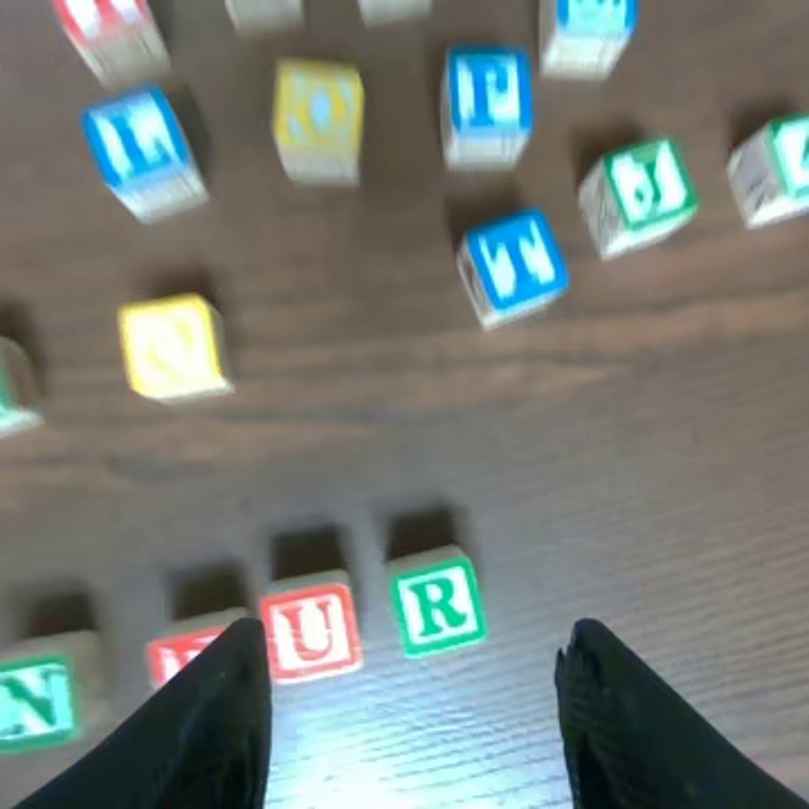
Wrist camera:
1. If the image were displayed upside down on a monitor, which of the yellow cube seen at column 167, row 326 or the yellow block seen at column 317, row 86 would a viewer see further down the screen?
the yellow block
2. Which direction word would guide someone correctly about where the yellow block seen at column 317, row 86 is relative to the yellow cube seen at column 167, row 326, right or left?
right
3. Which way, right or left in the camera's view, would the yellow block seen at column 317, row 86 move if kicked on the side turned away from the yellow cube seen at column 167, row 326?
left
